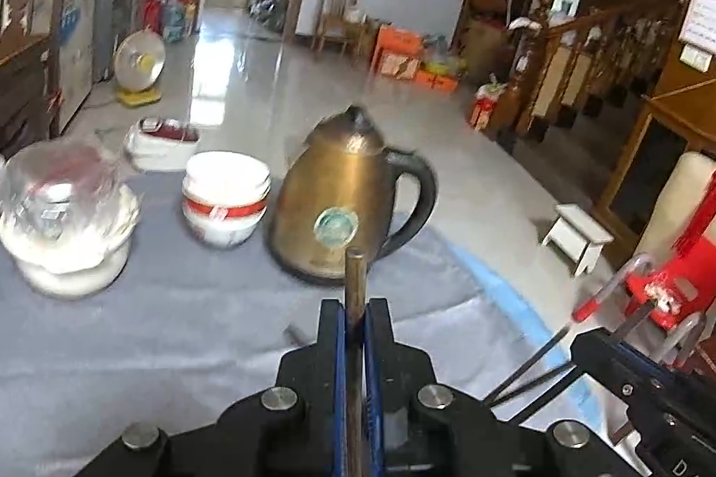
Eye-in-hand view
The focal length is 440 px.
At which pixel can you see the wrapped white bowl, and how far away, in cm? <67, 220>, 40.1 cm
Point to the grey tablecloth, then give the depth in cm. <96, 374>, 38.5 cm
